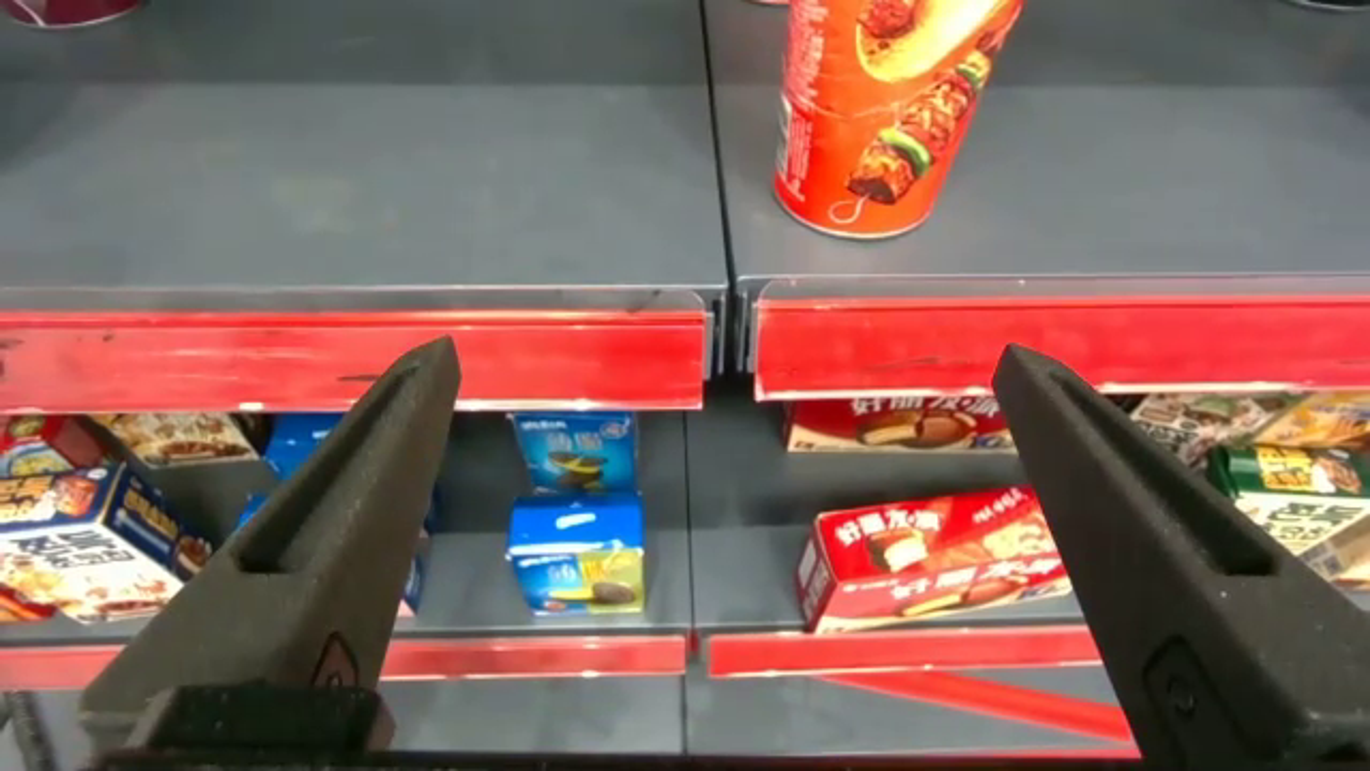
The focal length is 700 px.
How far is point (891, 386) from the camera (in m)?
0.278
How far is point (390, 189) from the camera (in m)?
0.310
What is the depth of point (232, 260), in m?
0.279
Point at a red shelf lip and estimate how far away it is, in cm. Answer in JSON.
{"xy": [112, 360], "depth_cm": 26.9}
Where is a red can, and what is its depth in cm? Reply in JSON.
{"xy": [887, 56], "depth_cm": 22.6}
